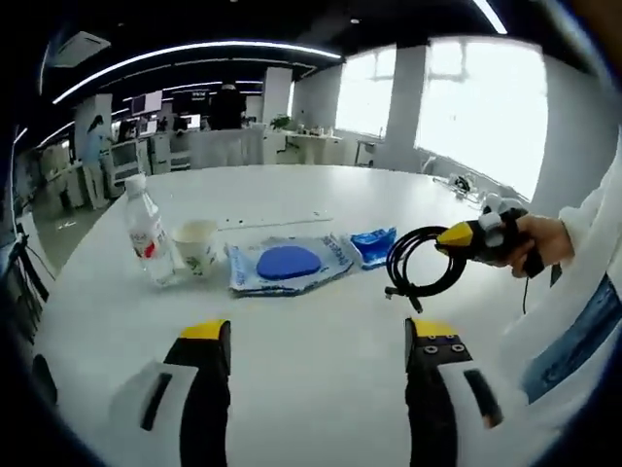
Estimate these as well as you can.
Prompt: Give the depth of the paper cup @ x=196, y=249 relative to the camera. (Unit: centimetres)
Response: Approximately 25.1 centimetres.

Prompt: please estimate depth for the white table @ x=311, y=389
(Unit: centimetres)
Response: Approximately 17.4 centimetres.

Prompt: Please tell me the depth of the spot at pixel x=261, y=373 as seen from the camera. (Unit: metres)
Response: Approximately 0.184 metres.

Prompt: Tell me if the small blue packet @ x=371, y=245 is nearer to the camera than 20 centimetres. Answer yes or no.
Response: No.

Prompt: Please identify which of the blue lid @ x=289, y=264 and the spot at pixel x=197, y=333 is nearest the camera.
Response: The spot at pixel x=197, y=333.

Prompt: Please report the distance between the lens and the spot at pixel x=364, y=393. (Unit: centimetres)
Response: Approximately 17.2 centimetres.

